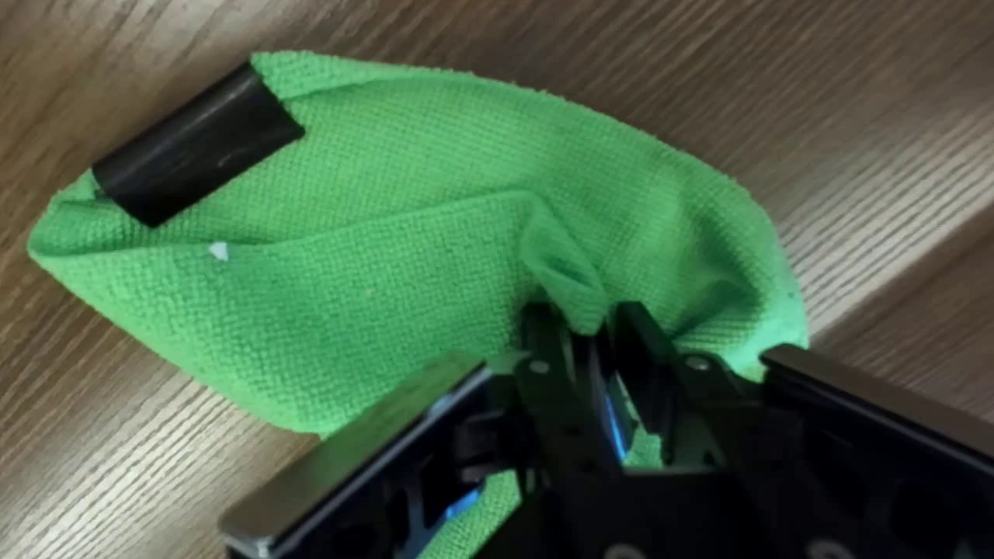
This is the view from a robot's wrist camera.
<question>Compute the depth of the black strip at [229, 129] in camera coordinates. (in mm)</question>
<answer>149 mm</answer>
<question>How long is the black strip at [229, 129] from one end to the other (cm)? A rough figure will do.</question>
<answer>5 cm</answer>
